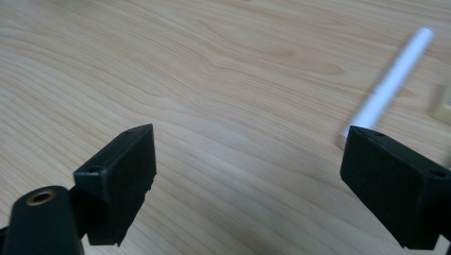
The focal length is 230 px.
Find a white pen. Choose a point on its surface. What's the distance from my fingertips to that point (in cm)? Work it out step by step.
Where the fingertips would meet: pixel (243, 140), depth ≈ 11.2 cm
White pen: pixel (389, 86), depth ≈ 15.7 cm
Forward = object depth - fingertip depth = 15.7 - 11.2 = 4.5 cm
Right of the fingertips ≈ 10.4 cm
Down from the fingertips ≈ -3.4 cm
Total distance = √(forward² + right² + down²) = √(4.5² + 10.4² + (-3.4)²) = 11.8 cm
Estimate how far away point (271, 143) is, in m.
0.15
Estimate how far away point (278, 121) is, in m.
0.16
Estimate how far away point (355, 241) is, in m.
0.12
